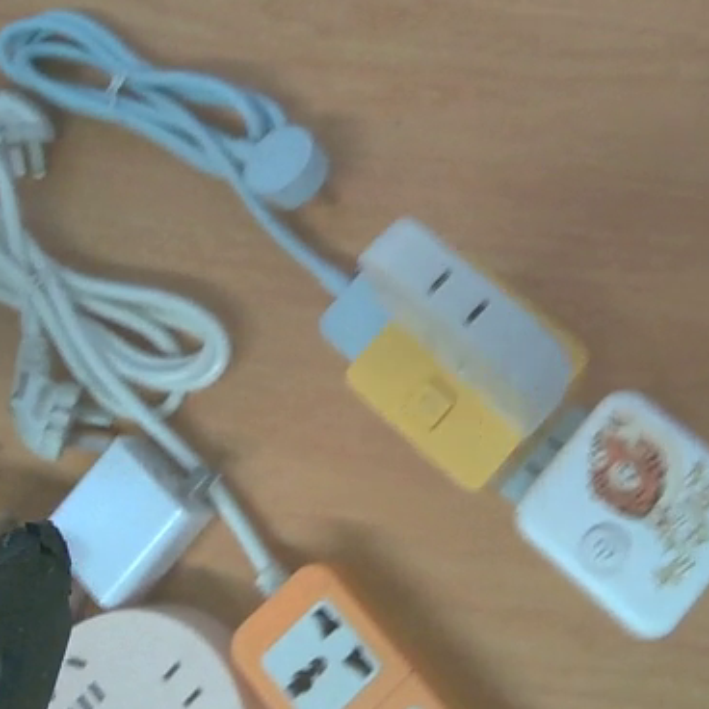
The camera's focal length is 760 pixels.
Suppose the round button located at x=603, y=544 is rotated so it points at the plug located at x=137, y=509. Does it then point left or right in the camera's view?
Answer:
Left
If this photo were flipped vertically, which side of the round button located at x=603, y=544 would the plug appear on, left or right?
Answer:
Left
